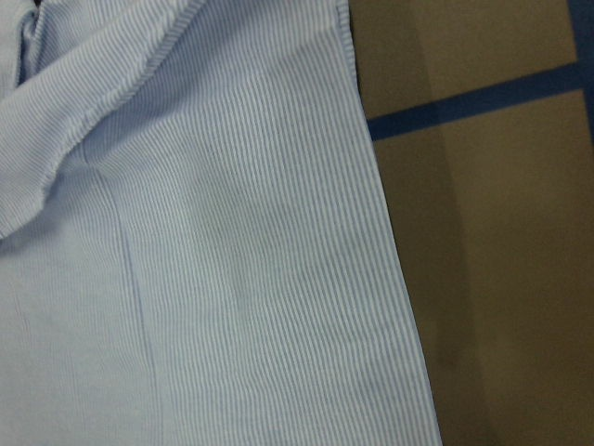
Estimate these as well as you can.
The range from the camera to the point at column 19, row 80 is 23.3 centimeters.
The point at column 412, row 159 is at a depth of 16.5 centimeters.
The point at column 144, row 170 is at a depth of 20.9 centimeters.
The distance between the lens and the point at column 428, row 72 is 16.0 centimeters.
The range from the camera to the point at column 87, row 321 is 23.9 centimeters.
